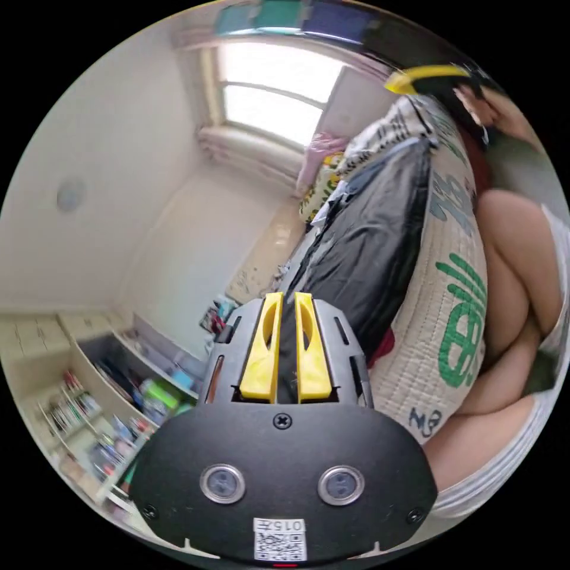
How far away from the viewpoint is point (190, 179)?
274.9 centimetres

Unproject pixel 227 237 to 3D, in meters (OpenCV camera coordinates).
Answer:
(-1.080, -0.975, 2.831)

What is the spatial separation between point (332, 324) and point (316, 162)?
205.4 centimetres

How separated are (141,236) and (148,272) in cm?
72.6

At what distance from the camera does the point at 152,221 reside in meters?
2.46

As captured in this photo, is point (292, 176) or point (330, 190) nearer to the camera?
point (330, 190)

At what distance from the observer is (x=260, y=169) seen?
261.2cm

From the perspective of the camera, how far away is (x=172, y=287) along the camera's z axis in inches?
103.92

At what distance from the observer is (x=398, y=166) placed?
0.27 m

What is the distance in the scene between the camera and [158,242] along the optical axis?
2.63 m

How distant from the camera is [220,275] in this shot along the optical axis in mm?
2780

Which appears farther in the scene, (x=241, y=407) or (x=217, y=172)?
(x=217, y=172)

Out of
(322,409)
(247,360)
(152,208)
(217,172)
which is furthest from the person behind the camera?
(217,172)

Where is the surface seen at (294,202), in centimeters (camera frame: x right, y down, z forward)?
(14.3, -176.0, 304.1)

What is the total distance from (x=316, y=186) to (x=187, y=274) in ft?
8.30

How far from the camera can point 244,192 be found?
2.91 m

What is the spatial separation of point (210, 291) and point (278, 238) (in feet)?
5.09

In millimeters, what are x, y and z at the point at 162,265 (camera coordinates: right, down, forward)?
(-2363, -475, 2615)

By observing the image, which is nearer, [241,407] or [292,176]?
[241,407]

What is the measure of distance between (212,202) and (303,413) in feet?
11.84

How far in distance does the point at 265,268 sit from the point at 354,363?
111.97 inches

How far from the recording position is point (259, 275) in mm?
2835

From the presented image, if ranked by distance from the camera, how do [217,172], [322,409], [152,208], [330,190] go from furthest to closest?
[217,172]
[152,208]
[330,190]
[322,409]
